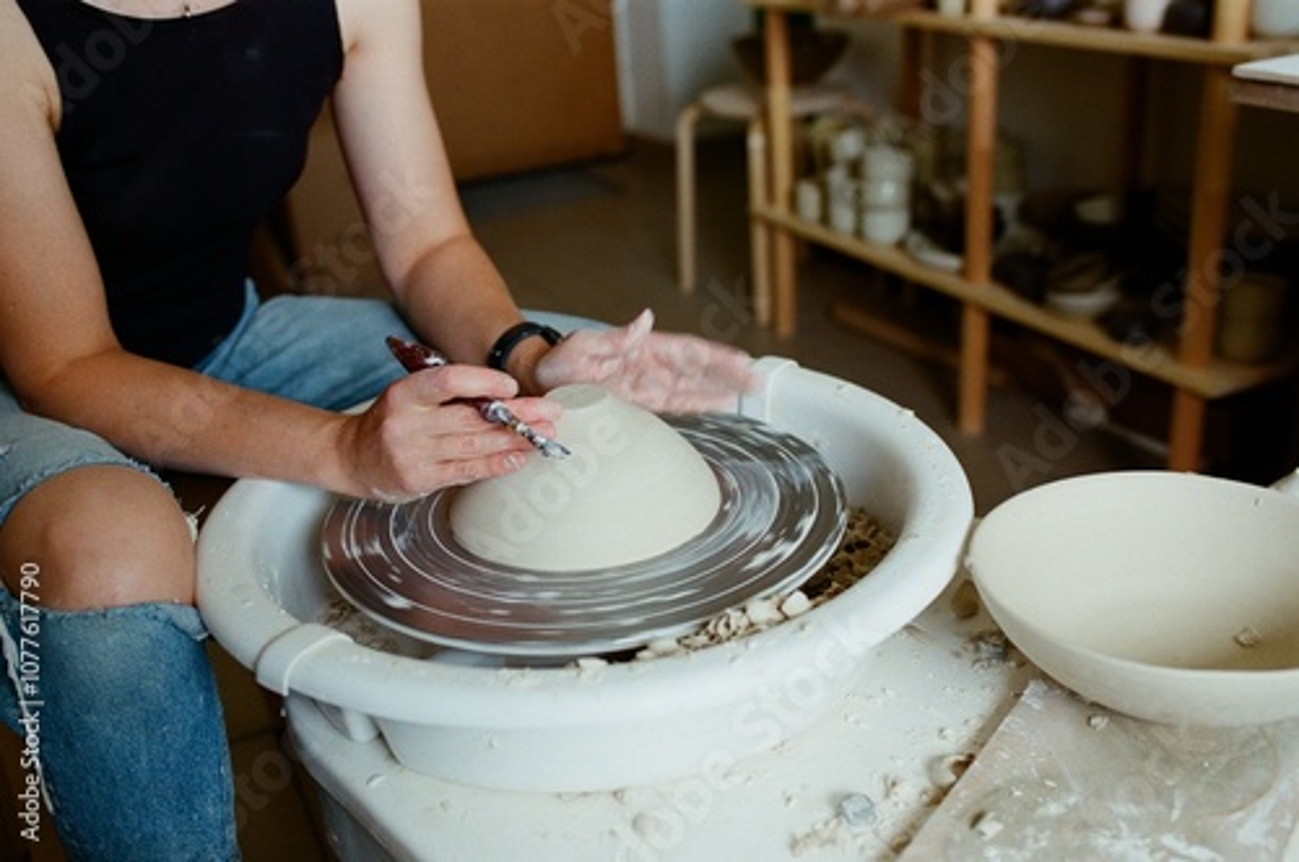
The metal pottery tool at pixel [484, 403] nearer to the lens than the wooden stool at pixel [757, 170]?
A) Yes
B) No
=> A) Yes
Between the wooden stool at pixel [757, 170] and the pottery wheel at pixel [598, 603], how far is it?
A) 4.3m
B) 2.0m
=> B) 2.0m
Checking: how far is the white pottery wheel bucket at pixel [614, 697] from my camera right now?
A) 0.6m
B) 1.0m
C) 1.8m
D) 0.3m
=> B) 1.0m
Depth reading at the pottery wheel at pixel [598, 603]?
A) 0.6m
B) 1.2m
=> B) 1.2m
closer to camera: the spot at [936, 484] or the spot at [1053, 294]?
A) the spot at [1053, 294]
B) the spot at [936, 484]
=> B) the spot at [936, 484]
